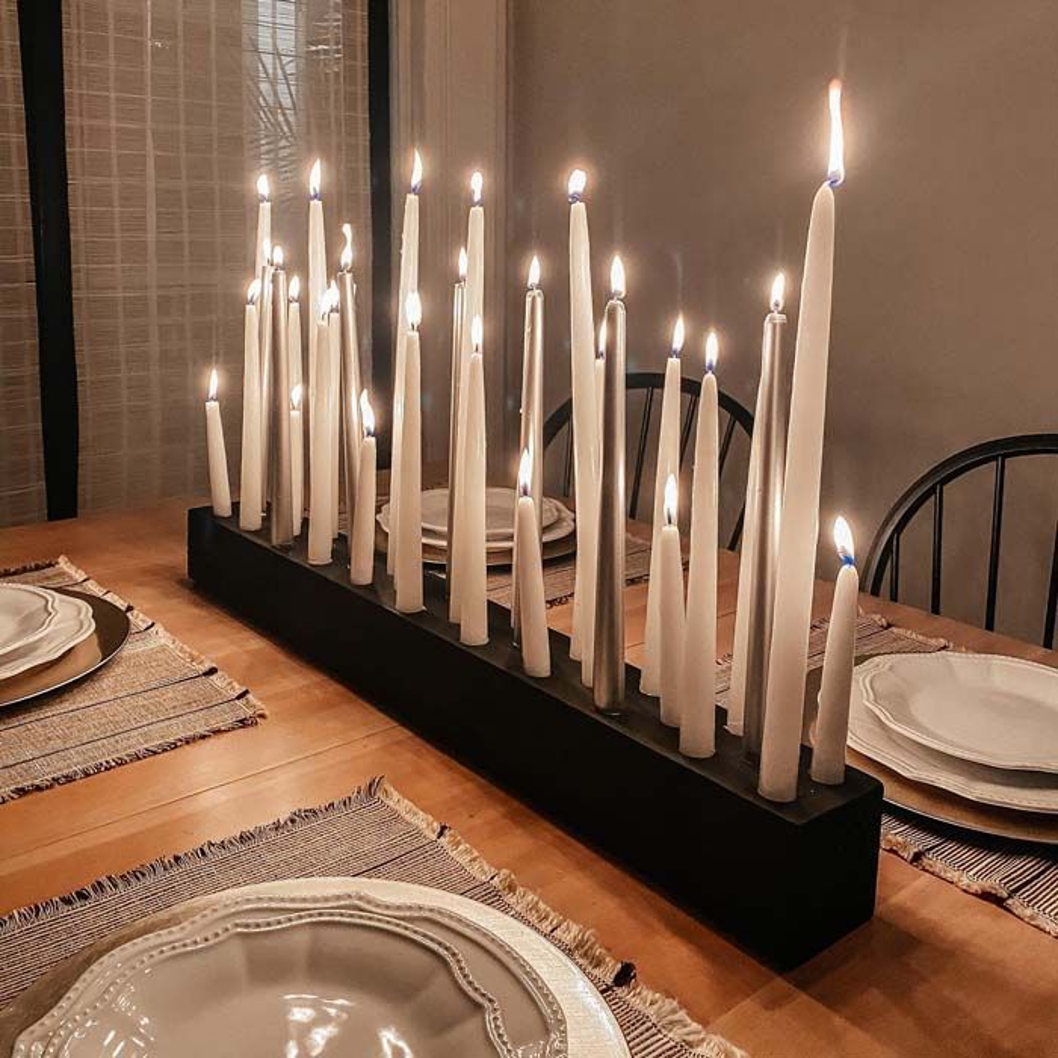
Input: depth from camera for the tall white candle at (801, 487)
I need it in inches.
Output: 33.6in
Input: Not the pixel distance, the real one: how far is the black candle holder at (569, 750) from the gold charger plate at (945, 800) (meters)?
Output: 0.213m
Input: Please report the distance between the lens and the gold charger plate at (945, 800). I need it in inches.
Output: 38.3in
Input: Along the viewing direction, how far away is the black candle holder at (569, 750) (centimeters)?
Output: 95.4cm
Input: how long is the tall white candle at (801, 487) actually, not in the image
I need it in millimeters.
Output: 350mm
